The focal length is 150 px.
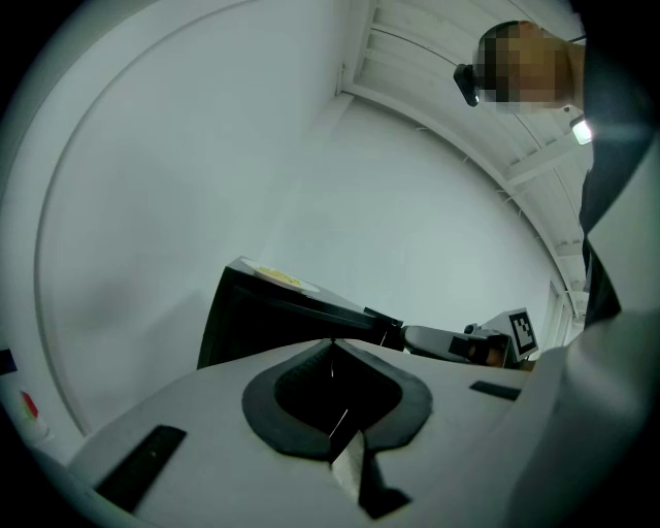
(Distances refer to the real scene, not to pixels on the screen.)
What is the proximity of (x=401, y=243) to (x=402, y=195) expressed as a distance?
385 mm

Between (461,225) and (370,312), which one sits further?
(461,225)

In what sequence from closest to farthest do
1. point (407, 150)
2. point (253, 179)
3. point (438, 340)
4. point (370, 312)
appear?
point (438, 340)
point (370, 312)
point (253, 179)
point (407, 150)

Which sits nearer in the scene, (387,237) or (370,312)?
(370,312)

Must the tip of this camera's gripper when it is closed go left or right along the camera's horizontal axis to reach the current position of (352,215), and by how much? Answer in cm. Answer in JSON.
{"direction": "right", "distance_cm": 13.7}

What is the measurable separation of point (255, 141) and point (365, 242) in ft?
2.829

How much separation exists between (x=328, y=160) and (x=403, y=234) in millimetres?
787

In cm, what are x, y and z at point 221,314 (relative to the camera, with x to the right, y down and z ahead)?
(-15.8, 7.4, 19.2)

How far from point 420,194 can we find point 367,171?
0.460 metres

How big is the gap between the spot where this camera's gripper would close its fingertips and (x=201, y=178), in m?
0.666

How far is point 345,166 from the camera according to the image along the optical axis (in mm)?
1056

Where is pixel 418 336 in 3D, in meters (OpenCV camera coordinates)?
(0.101, 0.085, 0.157)

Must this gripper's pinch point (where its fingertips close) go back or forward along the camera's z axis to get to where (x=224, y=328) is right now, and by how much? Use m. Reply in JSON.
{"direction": "forward", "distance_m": 0.088}

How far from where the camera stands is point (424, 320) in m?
1.030

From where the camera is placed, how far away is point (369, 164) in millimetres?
1073

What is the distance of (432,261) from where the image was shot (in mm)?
1061

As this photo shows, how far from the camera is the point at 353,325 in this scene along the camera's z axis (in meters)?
0.316

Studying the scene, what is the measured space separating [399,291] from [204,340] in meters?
1.084

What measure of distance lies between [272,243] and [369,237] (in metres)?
0.649

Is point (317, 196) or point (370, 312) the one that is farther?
point (317, 196)

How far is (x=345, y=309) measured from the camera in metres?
0.300

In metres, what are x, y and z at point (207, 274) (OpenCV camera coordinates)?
(-0.592, 0.056, 0.634)

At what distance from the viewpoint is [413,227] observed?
106.5 centimetres

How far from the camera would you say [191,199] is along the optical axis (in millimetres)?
418

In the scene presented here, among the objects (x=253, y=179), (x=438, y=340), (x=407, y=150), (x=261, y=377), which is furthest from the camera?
(x=407, y=150)

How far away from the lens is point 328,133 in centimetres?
105.5

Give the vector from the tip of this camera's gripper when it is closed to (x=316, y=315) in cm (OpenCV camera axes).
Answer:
(-3.5, 3.9, 15.9)
